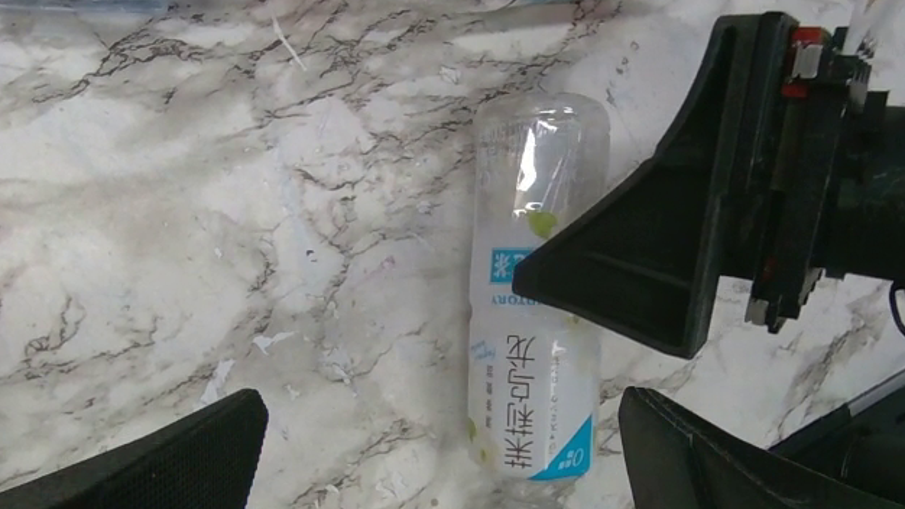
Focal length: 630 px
Operator: Distance the end effector must still advance to draw even with the bottle seen at x=539, y=132? Reply in plain English.
Robot: Looks like 16.4cm.
Operator: How far do I shift left or right to line up with the bottle seen at x=539, y=132? Reply in plain English.
Robot: 3.9cm right, roughly.
